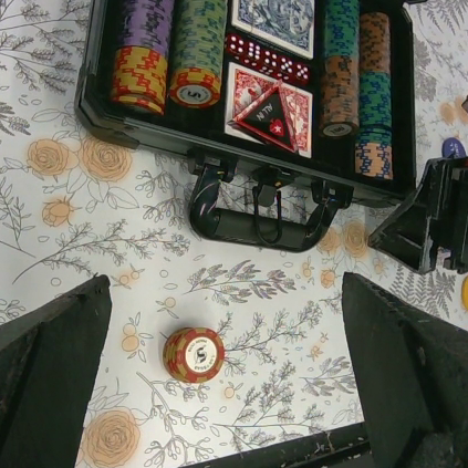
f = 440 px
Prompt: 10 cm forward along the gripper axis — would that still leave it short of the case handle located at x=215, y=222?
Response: Yes

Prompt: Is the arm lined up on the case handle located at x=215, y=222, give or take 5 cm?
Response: No

